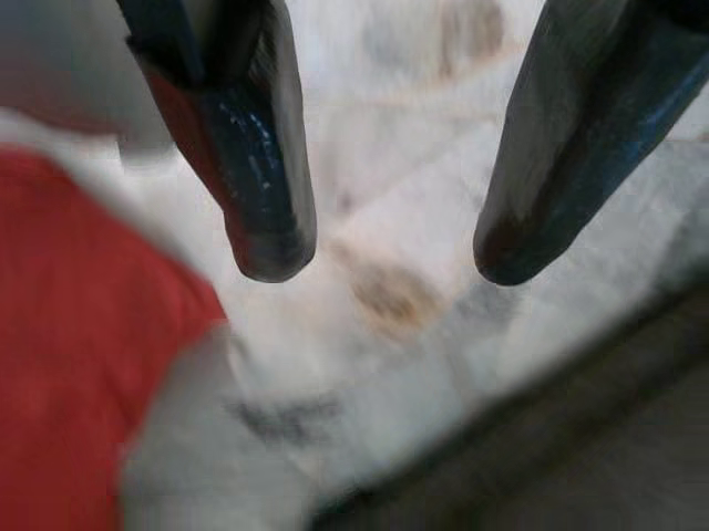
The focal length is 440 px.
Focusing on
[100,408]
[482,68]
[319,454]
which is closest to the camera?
[100,408]

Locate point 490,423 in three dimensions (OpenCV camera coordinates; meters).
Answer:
(0.260, 0.301, 0.861)

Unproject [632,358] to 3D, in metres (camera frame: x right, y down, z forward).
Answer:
(0.492, 0.158, 0.780)

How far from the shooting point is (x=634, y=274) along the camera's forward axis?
2.767 ft

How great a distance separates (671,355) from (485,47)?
62.1 centimetres

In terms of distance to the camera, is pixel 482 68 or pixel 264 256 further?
pixel 482 68

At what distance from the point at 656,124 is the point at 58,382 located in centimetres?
47.7

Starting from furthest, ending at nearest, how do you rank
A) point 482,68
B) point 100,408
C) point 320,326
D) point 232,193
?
point 320,326 → point 482,68 → point 100,408 → point 232,193

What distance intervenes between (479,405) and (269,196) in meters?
0.902

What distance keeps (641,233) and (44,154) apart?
3.127ft

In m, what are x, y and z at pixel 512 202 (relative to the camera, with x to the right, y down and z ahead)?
(0.029, -0.013, 0.082)

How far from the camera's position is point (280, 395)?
76.4cm

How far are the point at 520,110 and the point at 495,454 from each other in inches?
31.86

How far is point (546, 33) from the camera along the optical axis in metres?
0.072

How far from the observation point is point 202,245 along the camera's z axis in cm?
61.0

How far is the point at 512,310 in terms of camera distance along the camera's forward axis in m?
0.804

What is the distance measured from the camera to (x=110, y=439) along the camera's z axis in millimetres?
426

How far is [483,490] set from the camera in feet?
2.489

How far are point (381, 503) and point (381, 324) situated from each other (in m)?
0.350

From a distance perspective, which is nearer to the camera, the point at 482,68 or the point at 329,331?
the point at 482,68

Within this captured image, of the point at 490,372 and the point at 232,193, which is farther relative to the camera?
the point at 490,372

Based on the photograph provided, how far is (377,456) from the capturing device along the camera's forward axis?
0.869m

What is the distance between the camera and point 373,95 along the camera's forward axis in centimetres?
58.4
